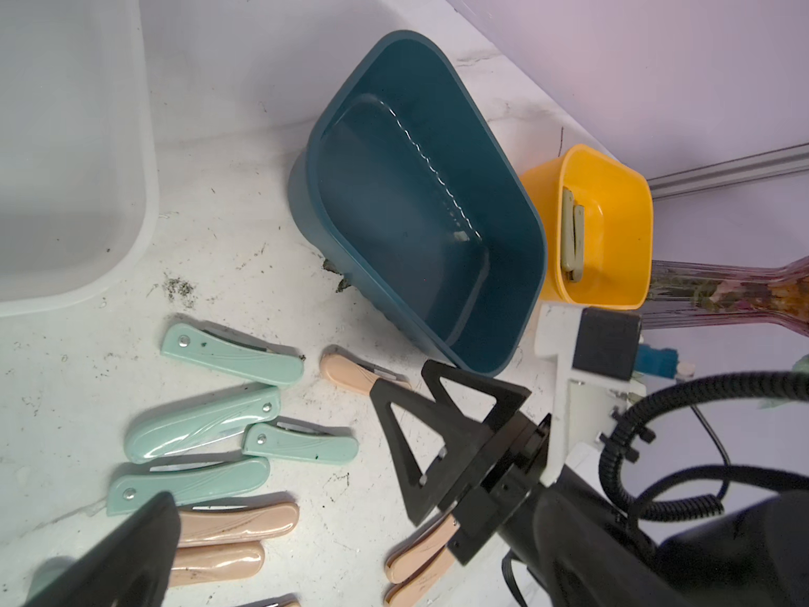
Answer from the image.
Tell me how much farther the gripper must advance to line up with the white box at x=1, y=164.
Around 0.134 m.
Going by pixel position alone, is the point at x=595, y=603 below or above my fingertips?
Below.
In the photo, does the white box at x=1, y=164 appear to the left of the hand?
Yes.
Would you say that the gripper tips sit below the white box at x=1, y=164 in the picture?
Yes.
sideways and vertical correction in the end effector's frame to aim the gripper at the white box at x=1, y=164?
Left by 0.186 m / up by 0.069 m.
